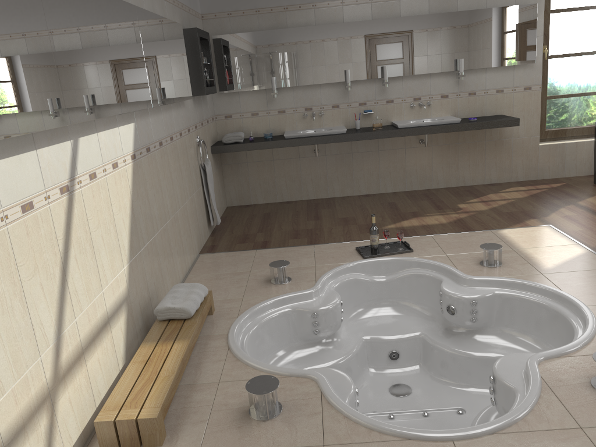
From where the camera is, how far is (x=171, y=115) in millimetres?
3989

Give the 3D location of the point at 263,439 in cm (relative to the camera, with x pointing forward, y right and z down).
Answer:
(210, -14, 88)

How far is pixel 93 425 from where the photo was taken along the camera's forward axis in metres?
2.27

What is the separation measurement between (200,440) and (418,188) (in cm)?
448

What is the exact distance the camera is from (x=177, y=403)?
2.40 meters

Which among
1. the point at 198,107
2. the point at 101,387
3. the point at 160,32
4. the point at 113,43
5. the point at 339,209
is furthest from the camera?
the point at 339,209

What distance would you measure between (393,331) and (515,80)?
352 centimetres

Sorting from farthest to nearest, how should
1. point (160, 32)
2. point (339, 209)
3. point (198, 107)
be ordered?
point (339, 209) > point (198, 107) > point (160, 32)

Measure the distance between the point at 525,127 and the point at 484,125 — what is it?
31.7 inches

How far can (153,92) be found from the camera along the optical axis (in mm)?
3293

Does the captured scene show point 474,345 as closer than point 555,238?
Yes

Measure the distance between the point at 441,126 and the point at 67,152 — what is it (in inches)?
158

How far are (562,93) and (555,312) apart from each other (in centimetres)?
376

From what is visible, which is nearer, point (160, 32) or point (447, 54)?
point (160, 32)

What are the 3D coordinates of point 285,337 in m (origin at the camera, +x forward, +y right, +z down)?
(3.41, -0.08, 0.75)

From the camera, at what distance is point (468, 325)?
3385mm

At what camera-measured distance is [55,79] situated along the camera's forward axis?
2025mm

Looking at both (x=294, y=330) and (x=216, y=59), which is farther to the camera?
(x=216, y=59)

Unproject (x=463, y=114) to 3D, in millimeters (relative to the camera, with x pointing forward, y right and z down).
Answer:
(5778, 1847, -1222)

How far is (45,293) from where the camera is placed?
197 centimetres

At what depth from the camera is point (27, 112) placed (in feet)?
5.90

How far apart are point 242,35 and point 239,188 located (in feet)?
5.54

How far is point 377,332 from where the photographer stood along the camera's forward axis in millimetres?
3680
